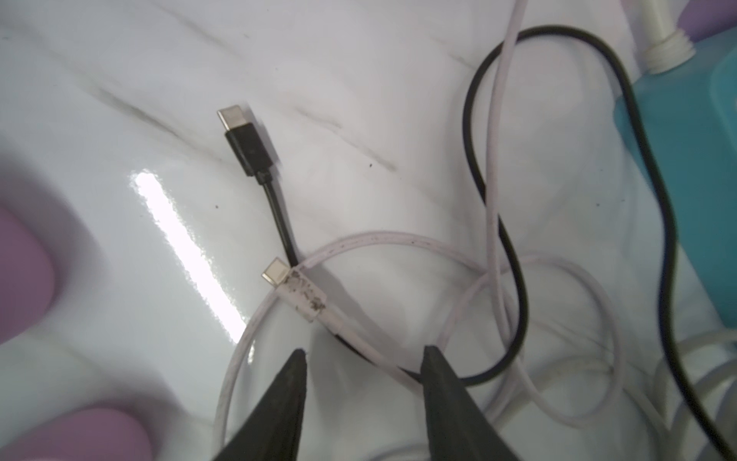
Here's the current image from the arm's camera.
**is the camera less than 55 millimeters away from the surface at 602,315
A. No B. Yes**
A

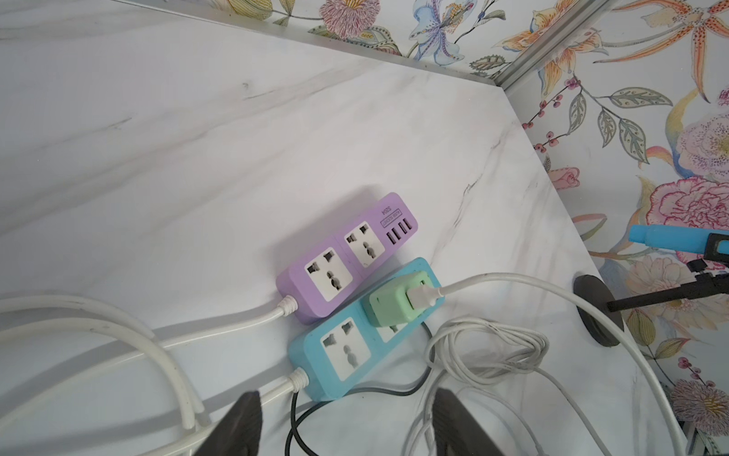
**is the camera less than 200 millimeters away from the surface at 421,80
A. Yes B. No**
B

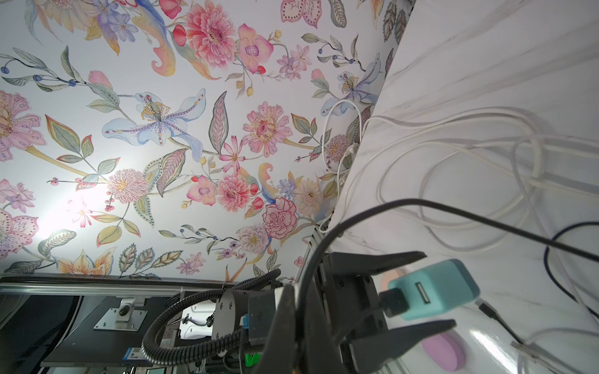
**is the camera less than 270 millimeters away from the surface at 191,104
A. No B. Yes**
A

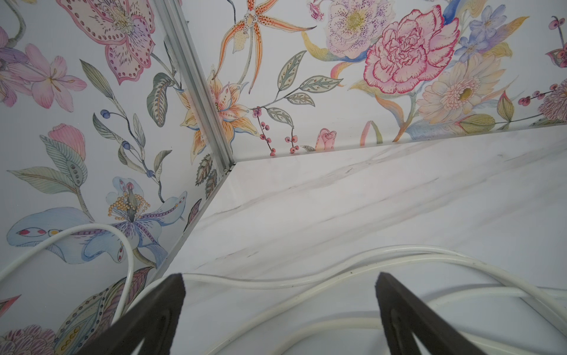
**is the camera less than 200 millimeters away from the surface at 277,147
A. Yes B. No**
B

